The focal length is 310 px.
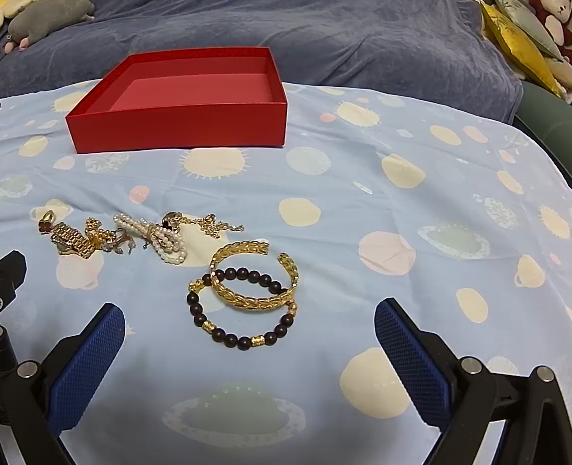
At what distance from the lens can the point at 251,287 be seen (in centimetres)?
20.0

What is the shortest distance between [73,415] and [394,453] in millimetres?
158

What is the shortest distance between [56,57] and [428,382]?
119.1 cm

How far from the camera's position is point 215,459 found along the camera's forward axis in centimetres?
12.4

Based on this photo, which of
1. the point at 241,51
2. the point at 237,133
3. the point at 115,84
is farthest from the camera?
the point at 241,51

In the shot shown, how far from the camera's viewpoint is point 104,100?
0.335m

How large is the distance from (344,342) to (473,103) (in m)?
1.037

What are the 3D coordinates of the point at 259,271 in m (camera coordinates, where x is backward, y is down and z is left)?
(-0.209, 0.027, 0.018)

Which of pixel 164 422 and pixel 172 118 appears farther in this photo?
pixel 172 118

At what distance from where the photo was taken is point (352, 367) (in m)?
0.169

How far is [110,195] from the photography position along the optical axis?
235 millimetres

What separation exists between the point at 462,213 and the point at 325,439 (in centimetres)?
23.8

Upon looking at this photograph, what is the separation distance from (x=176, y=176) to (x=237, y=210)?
0.075m

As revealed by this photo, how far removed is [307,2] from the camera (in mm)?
955

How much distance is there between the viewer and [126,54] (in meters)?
0.734

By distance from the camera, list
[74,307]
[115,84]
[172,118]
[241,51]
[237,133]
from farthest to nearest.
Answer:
1. [241,51]
2. [115,84]
3. [237,133]
4. [172,118]
5. [74,307]

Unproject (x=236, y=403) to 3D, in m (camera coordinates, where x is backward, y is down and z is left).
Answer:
(-0.148, 0.094, 0.024)

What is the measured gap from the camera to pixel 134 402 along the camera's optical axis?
0.136 meters

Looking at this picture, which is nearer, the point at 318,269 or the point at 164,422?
the point at 164,422

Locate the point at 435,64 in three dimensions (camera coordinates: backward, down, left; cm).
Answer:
(-80.0, -52.1, -50.2)

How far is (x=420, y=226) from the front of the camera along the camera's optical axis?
258mm

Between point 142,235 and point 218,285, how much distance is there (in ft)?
0.266

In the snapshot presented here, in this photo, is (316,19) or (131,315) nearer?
(131,315)
